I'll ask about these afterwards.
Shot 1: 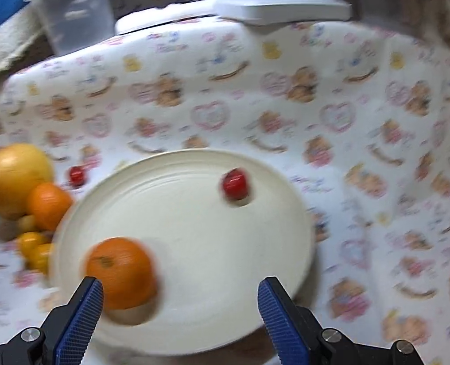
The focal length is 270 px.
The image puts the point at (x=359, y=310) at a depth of 6.0 inches.
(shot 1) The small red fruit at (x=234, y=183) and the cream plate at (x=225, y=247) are 2.2 inches apart.
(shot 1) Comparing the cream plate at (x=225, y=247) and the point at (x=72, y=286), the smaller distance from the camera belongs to the point at (x=72, y=286).
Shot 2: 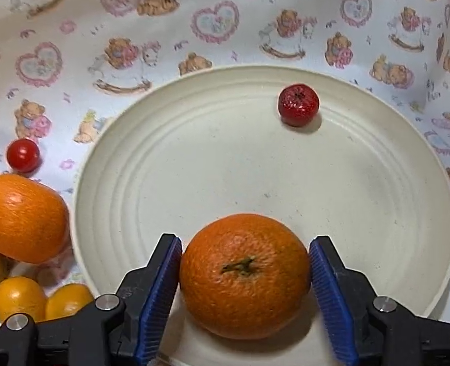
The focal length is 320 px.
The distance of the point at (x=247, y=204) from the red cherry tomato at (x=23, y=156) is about 6.0 inches.
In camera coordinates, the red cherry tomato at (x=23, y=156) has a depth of 7.2 inches.
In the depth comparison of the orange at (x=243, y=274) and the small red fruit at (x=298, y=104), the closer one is the orange.
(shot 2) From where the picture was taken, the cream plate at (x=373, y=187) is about 6.6 inches away.
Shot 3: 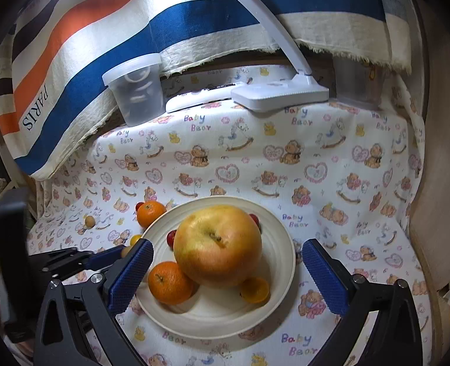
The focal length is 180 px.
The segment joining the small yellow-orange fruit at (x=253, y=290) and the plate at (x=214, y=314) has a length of 2.1 inches.
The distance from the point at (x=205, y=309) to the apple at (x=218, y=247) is 3.4 inches.
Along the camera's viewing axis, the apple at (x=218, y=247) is 5.4 inches out.
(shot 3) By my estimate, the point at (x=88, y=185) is 13.8 inches from the camera.
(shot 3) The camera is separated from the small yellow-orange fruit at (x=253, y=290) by 5.9 inches.
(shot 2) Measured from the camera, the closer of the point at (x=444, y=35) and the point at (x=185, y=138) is the point at (x=185, y=138).
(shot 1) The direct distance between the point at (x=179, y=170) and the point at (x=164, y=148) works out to 1.8 inches.
